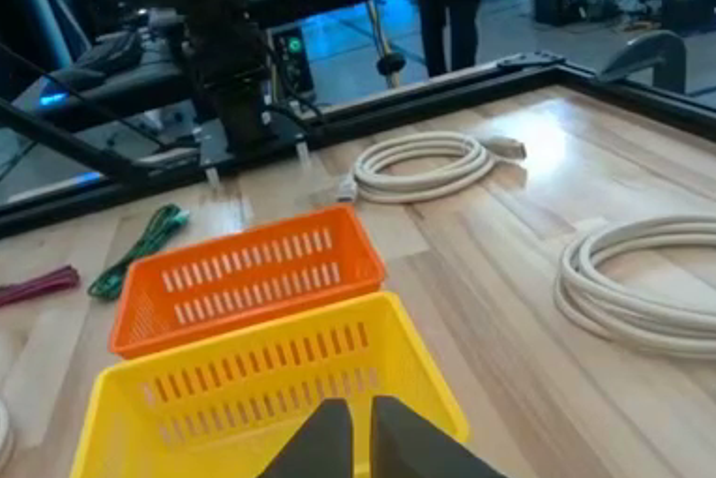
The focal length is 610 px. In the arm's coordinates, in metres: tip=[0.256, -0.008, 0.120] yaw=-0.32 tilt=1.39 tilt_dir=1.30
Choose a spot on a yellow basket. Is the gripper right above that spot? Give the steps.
Yellow basket: at (199, 407)
Where the gripper would land: below the picture
Gap right in the picture ≈ -0.093 m
Gap up in the picture ≈ 0.162 m
Picture right, in the arm's axes = (cos(yaw), sin(yaw)) = (cos(-0.32), sin(-0.32)) = (0.949, -0.315)
Picture up, in the arm's axes = (-sin(yaw), cos(yaw)) = (0.315, 0.949)
Move = gap right × picture right + gap up × picture up = -0.093 × (0.949, -0.315) + 0.162 × (0.315, 0.949) = (-0.037, 0.183) m
Goal = tip + move = (0.256, -0.008) + (-0.037, 0.183) = (0.219, 0.175) m
Distance to move = √((-0.037)² + 0.183²) = 0.187 m
Lined up (within 0.02 m)? 0.187 ≥ 0.02, so no
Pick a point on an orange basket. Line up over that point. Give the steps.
Orange basket: at (227, 283)
Where the gripper would land: below the picture
Gap right in the picture ≈ -0.091 m
Gap up in the picture ≈ 0.286 m
Picture right, in the arm's axes = (cos(yaw), sin(yaw)) = (cos(-0.32), sin(-0.32)) = (0.949, -0.315)
Picture up, in the arm's axes = (-sin(yaw), cos(yaw)) = (0.315, 0.949)
Move = gap right × picture right + gap up × picture up = -0.091 × (0.949, -0.315) + 0.286 × (0.315, 0.949) = (0.004, 0.300) m
Goal = tip + move = (0.256, -0.008) + (0.004, 0.300) = (0.260, 0.292) m
Distance to move = √(0.004² + 0.300²) = 0.300 m
Lined up before the move (within 0.02 m)? 0.300 ≥ 0.02, so no
